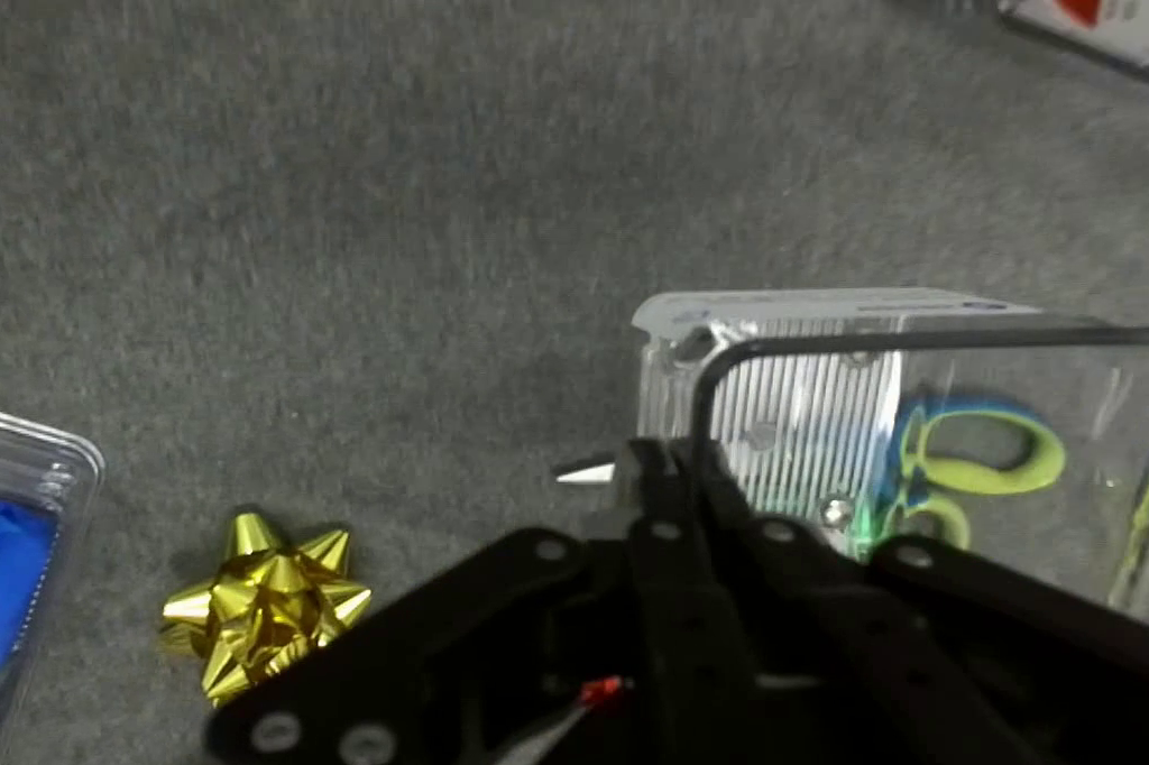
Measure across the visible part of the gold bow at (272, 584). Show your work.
Physical size ~ 6.8 cm
Edges: (166, 645), (348, 542)
Size in the image = sqrt((348 - 166)**2 + (645 - 542)**2) = 209 px
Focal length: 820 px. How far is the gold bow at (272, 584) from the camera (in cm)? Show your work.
Depth = focal length * physical size / size in the image = 820 * 6.8 / 209 = 26.7 cm
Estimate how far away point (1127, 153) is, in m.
0.288
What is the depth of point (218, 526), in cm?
27.1
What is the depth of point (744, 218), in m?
0.268
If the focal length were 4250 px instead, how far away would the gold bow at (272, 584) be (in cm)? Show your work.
Depth = focal length * physical size / size in the image = 4250 * 6.8 / 209 = 138.3 cm
